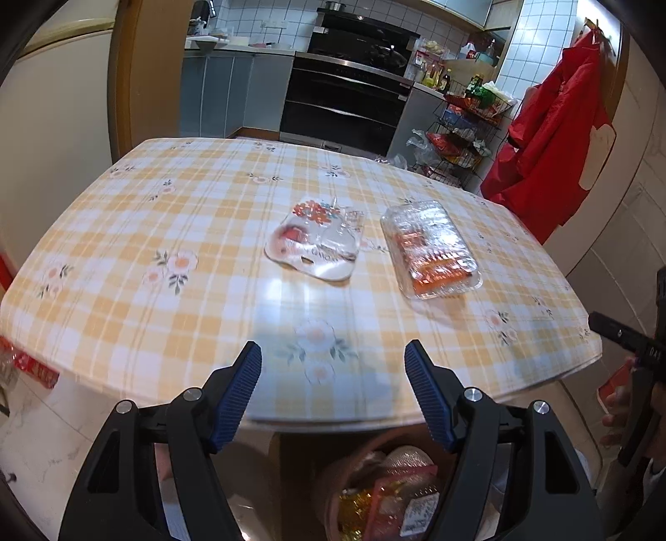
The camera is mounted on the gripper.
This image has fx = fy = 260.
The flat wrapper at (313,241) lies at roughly 33 centimetres from the camera.
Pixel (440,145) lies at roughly 132 centimetres from the camera.
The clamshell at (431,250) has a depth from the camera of 32 centimetres.
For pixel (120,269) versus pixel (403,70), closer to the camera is pixel (120,269).
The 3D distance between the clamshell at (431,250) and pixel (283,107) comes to 194 centimetres.
